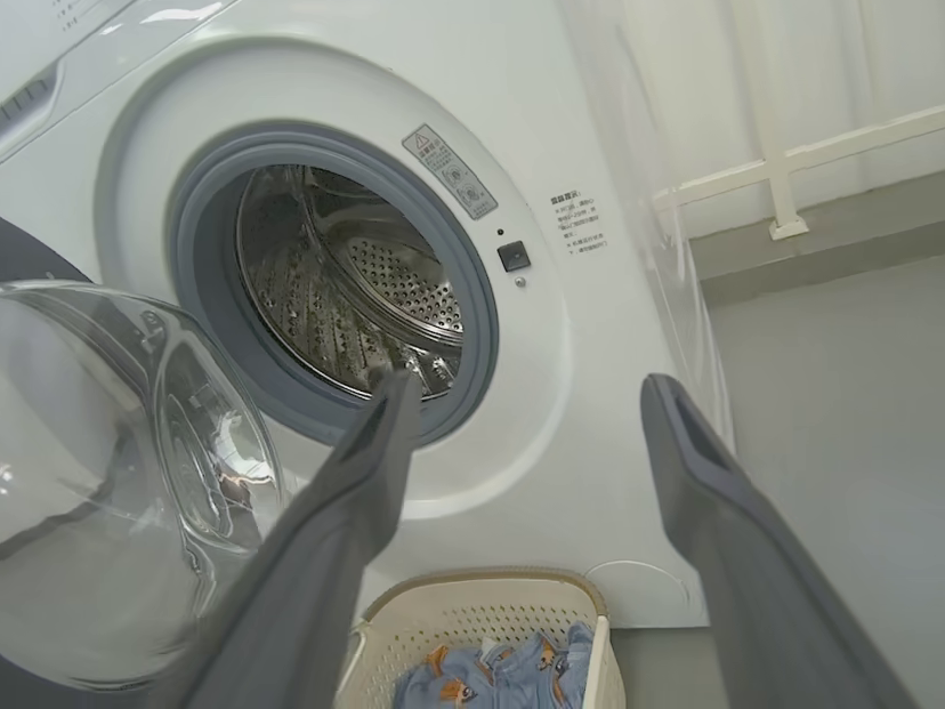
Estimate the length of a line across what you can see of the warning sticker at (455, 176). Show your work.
True size ~ 7.9 cm
Endpoints: (413, 132), (489, 212)
Size in the image = sqrt((489 - 413)**2 + (212 - 132)**2) = 110 px
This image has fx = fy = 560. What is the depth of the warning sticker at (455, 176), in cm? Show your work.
Distance = focal length * true size / size in the image = 560 * 7.9 / 110 = 40.2 cm
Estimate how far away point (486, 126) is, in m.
0.375
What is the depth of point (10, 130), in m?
0.488
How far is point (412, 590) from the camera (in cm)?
61.0
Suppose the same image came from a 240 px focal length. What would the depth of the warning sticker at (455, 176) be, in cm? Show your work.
Distance = focal length * true size / size in the image = 240 * 7.9 / 110 = 17.2 cm
